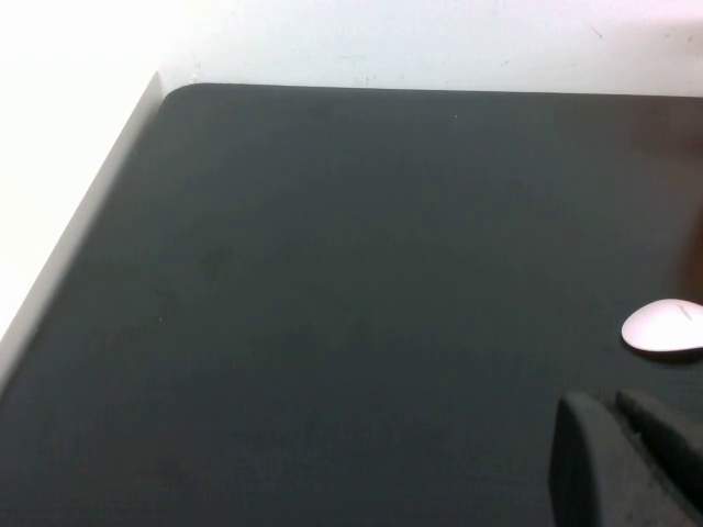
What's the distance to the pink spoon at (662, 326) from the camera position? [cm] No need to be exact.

41 cm

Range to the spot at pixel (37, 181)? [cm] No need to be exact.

53 cm

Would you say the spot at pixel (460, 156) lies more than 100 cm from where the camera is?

no

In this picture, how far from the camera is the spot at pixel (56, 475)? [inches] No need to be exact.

14 in

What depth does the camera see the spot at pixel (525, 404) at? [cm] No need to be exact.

37 cm

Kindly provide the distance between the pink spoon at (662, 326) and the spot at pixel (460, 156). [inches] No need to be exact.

9 in

